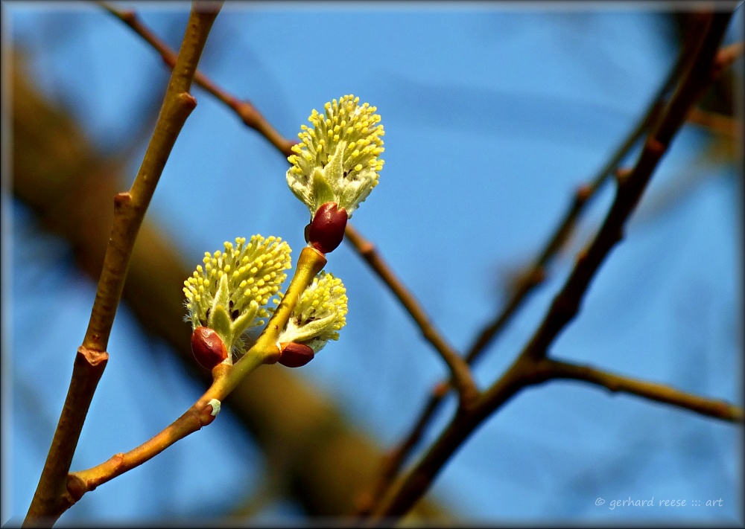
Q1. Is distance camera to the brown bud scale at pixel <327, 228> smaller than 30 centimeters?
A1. yes

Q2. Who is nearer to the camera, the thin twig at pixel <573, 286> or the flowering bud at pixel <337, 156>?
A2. flowering bud

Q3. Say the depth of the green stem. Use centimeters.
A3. 20.3

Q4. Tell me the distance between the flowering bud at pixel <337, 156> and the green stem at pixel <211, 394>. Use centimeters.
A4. 5.1

